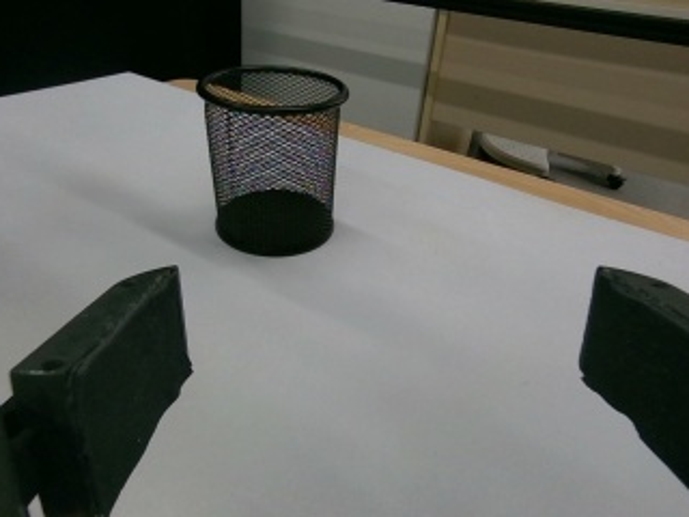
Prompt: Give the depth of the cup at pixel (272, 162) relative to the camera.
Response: about 26.9 centimeters

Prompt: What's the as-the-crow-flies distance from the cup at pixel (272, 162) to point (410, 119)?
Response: about 134.3 centimeters

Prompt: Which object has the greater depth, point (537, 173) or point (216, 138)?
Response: point (537, 173)

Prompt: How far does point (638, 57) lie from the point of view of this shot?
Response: about 115.7 centimeters

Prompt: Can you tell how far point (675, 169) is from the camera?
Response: about 123.7 centimeters

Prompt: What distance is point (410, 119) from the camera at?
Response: about 152.6 centimeters

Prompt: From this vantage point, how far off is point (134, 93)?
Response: about 55.4 centimeters

